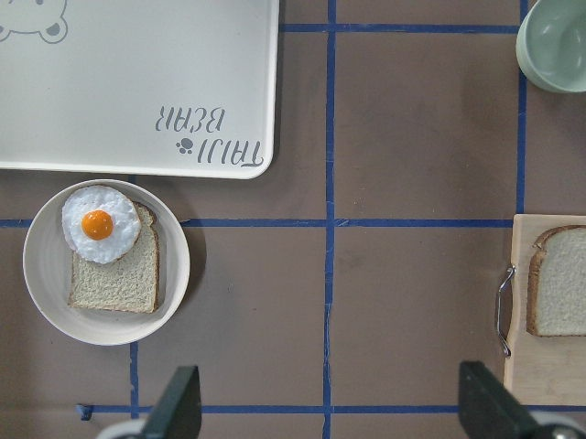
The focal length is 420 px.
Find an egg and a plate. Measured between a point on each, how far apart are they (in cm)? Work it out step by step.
Egg: at (101, 221), depth ~ 48.8 cm
Plate: at (46, 253), depth ~ 51.2 cm
Gap across the image ~ 8.7 cm
Depth gap = 51.2 - 48.8 = 2.4 cm
Distance = sqrt(gap across the image**2 + depth gap**2) = sqrt(8.7**2 + 2.4**2) = 9.0 cm
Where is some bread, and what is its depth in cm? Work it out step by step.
Location: (556, 288)
Edges: (556, 228), (556, 336)
Size in pixels = 336 - 228 = 108 px
Real size ~ 13.3 cm
Depth = focal length * real size / size in pixels = 420 * 13.3 / 108 = 51.7 cm
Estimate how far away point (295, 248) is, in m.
0.529
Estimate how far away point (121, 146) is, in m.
0.518
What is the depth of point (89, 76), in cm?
51.3
